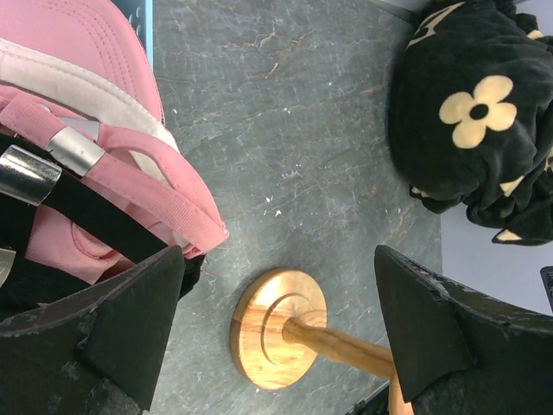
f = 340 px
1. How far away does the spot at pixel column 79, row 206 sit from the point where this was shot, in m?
0.151
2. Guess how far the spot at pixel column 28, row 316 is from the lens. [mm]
74
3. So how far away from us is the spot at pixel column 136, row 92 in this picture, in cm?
23.6
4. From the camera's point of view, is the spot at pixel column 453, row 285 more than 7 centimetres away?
yes
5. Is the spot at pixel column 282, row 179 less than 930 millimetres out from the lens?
yes
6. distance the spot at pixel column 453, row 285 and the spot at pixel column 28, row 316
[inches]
4.2
